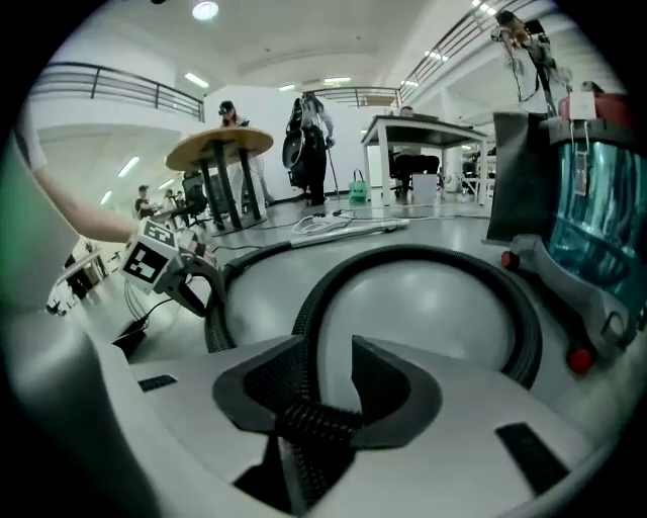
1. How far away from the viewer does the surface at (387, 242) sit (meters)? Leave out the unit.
0.499
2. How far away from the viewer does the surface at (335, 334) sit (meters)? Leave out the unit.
0.217
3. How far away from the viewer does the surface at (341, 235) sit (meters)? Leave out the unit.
0.579
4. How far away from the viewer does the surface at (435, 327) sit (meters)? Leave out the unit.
0.191
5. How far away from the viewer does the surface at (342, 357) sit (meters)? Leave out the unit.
0.182
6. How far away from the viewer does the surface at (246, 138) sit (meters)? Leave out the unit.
0.881
